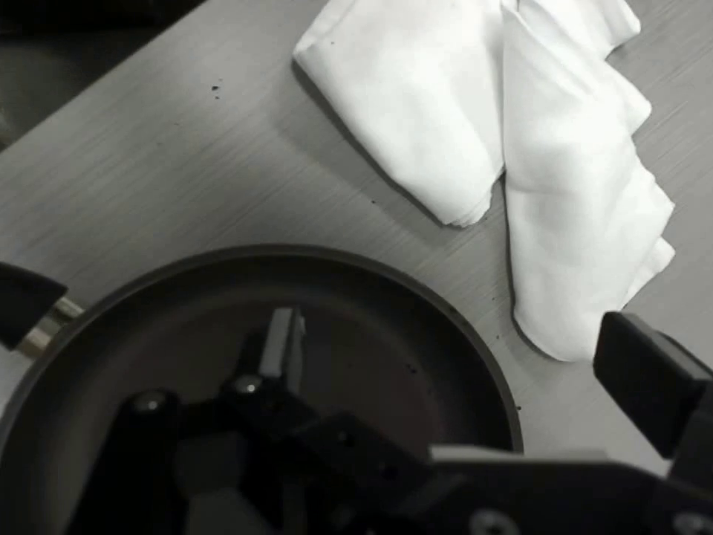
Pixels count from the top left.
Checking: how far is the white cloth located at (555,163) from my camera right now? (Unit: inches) roughly 13.7 in
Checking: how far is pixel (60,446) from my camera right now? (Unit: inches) roughly 11.9 in
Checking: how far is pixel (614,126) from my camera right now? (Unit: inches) roughly 13.7 in
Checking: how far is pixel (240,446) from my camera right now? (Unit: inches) roughly 4.3 in
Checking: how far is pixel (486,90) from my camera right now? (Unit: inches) roughly 13.7 in
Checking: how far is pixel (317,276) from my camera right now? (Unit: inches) roughly 12.9 in
